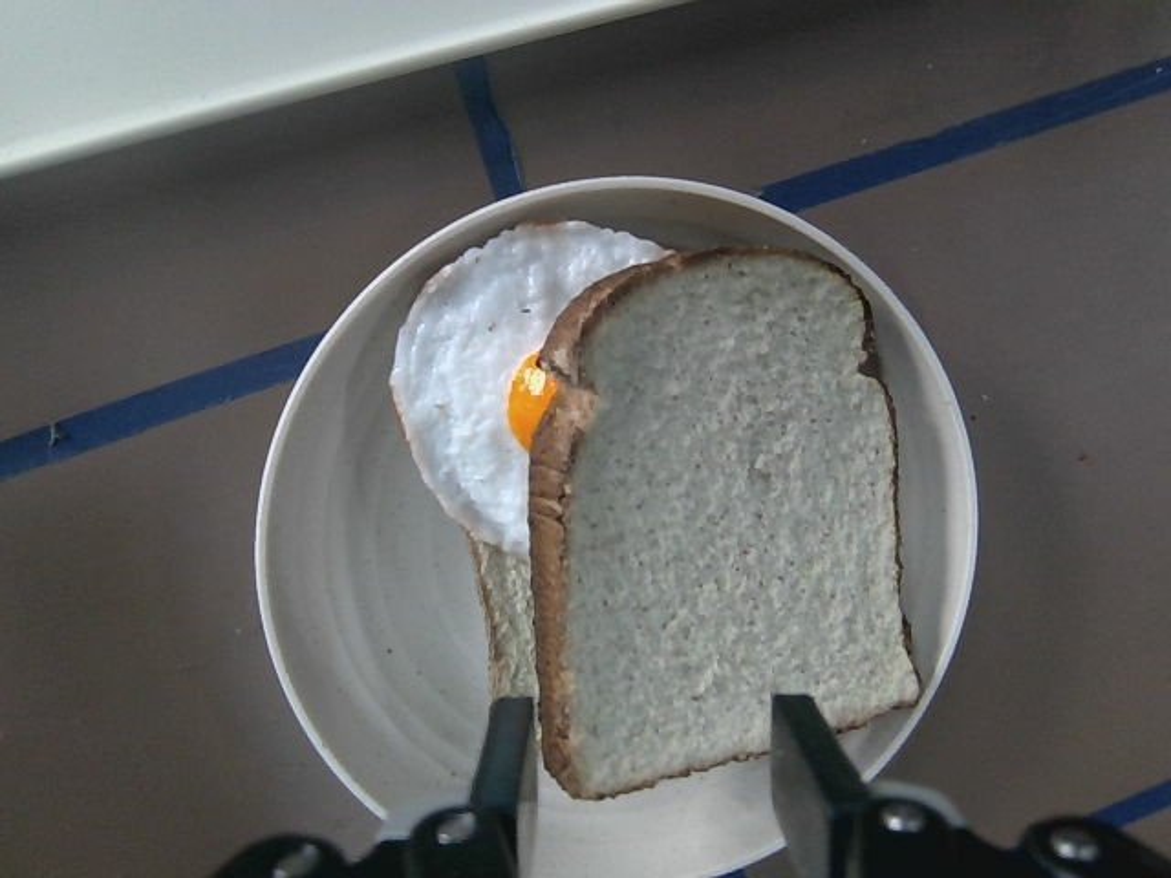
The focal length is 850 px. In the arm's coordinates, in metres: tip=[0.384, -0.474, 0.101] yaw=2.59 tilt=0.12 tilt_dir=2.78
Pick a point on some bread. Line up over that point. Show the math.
Bread: pixel (714, 522)
Going straight down, the gripper lands at: (614, 664)
Gap right in the image ≈ 0.028 m
Gap up in the image ≈ 0.033 m
Image right, in the arm's axes = (cos(yaw), sin(yaw)) = (cos(2.59), sin(2.59)) = (-0.852, 0.524)
Image up, in the arm's axes = (-sin(yaw), cos(yaw)) = (-0.524, -0.852)
Move = gap right · image right + gap up · image up = 0.028 · (-0.852, 0.524) + 0.033 · (-0.524, -0.852) = (-0.041, -0.013) m
New position = tip + move = (0.384, -0.474) + (-0.041, -0.013) = (0.343, -0.487) m
Distance to move = √((-0.041)² + (-0.013)²) = 0.043 m
Already lined up (within 0.02 m)? 0.043 ≥ 0.02, so no
